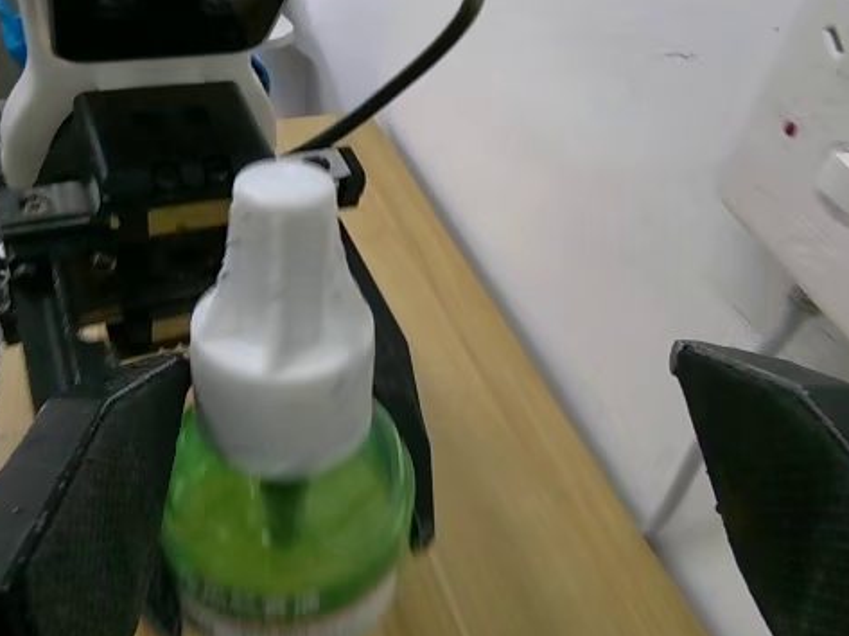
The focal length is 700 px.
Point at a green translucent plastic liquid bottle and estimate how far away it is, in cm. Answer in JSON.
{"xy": [282, 566], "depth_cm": 10.0}
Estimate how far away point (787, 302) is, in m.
0.23
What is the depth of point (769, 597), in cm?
8.0
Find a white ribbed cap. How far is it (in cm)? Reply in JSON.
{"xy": [282, 326], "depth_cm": 8.9}
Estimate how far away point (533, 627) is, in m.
0.29
